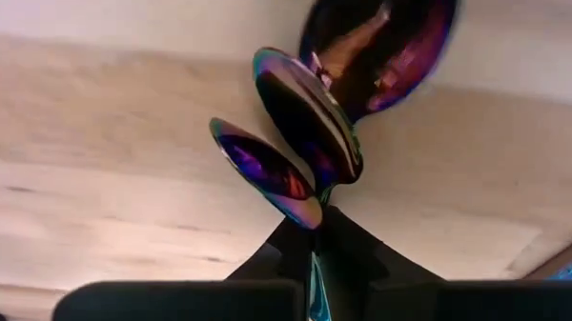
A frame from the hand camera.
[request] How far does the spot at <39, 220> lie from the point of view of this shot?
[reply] 5.0in.
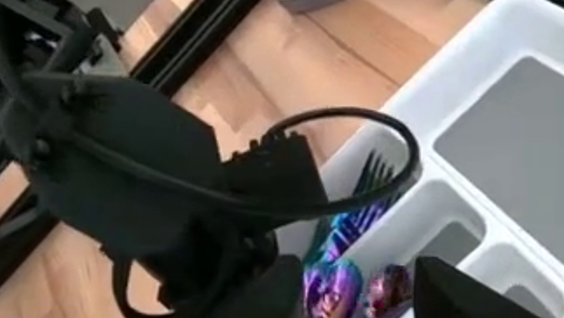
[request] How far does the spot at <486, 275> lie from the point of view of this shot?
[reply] 12.6in.
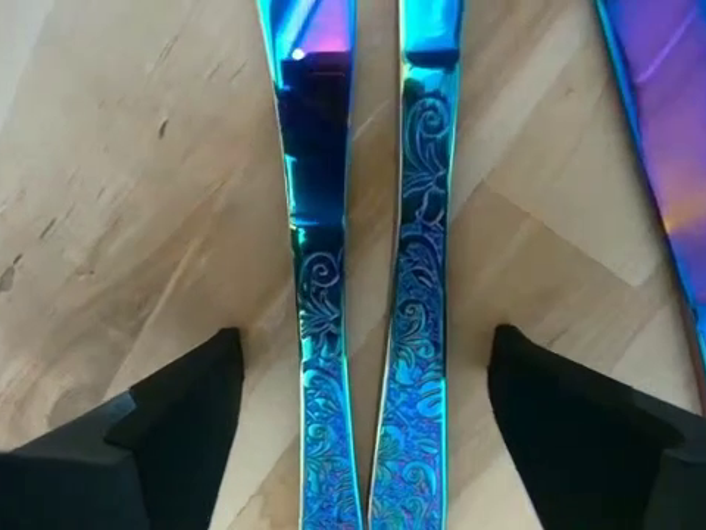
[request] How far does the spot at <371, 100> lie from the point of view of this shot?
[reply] 3.5in.
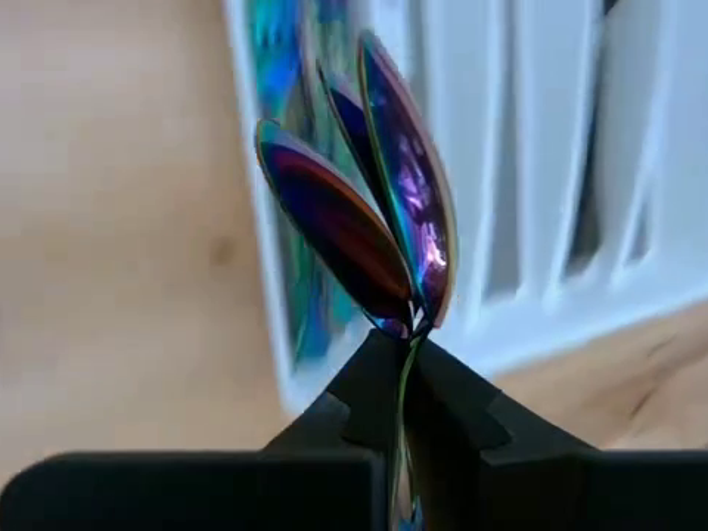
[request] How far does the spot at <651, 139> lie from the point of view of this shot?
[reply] 11.7in.
